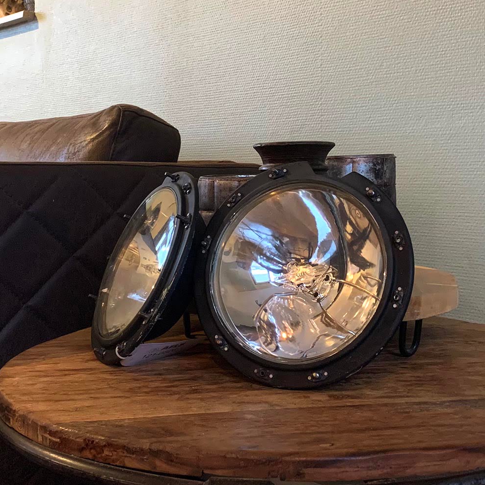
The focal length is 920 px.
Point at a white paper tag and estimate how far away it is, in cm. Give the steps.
Location: (158, 351)
Endpoints: (120, 361), (201, 340)
Size in the image = √((201 − 120)² + (361 − 340)²) = 84 px
Actual size ≈ 9.2 cm
Distance = focal length × actual size ÷ size in the image = 920 × 9.2 ÷ 84 = 100.8 cm
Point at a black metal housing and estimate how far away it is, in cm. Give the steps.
Location: (384, 309)
Endpoints: (241, 370), (384, 196)
Size in the image = √((384 − 241)² + (370 − 196)²) = 225 px
Actual size ≈ 23.1 cm
Distance = focal length × actual size ÷ size in the image = 920 × 23.1 ÷ 225 = 94.5 cm
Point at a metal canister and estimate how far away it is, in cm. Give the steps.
Location: (367, 169)
Endpoints: (326, 159), (395, 176)
Size in the image = √((395 − 326)² + (176 − 159)²) = 71 px
Actual size ≈ 8.5 cm
Distance = focal length × actual size ÷ size in the image = 920 × 8.5 ÷ 71 = 110.1 cm
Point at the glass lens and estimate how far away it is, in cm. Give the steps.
Location: (298, 272)
Endpoints: (243, 346), (355, 198)
Size in the image = √((355 − 243)² + (346 − 198)²) = 186 px
Actual size ≈ 19.9 cm
Distance = focal length × actual size ÷ size in the image = 920 × 19.9 ÷ 186 = 98.4 cm
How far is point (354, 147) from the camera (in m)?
1.53
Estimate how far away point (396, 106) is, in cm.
146.1
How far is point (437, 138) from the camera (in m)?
1.41
